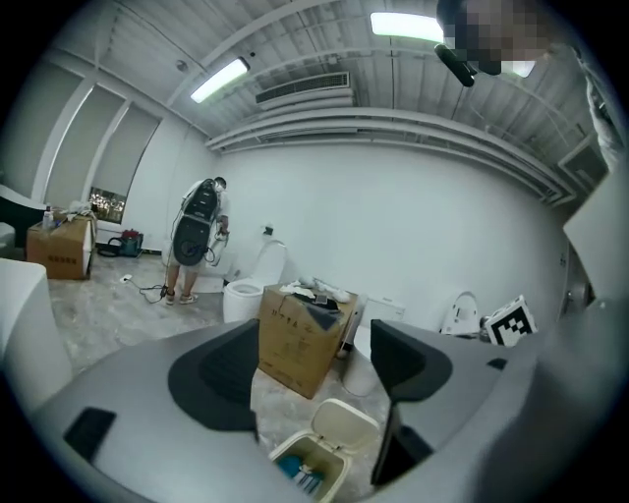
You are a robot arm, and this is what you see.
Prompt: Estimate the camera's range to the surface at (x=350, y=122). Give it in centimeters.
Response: 136

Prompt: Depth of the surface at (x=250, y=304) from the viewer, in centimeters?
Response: 120

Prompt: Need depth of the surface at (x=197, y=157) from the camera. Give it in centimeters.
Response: 222

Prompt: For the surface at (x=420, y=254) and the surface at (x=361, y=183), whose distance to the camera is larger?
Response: surface at (x=361, y=183)

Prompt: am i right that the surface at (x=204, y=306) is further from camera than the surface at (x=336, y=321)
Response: Yes

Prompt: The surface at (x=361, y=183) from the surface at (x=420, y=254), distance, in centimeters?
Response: 101

